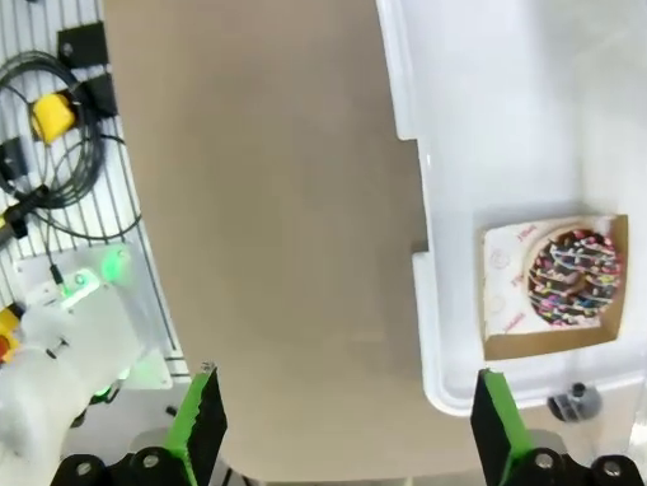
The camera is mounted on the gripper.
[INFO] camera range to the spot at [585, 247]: 350 mm.
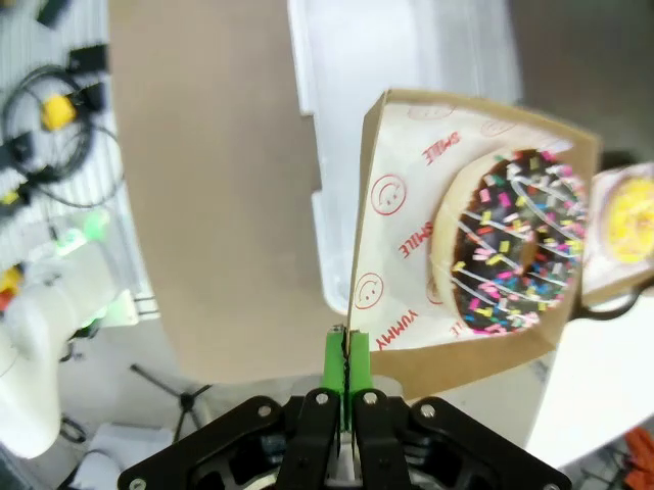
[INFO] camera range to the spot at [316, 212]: 468 mm.
